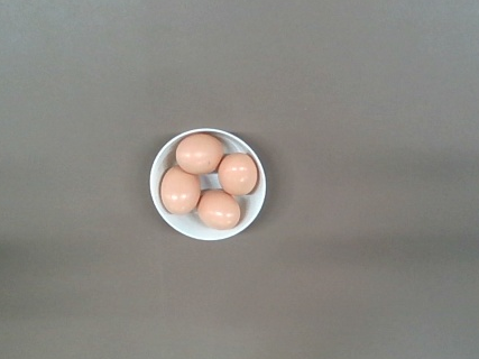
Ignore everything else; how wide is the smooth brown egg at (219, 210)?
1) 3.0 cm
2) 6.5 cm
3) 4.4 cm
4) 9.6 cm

3

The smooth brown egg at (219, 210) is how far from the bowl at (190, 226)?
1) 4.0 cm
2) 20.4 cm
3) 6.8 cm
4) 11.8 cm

1

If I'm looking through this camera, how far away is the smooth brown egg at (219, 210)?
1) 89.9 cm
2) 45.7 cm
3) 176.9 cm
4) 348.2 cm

2

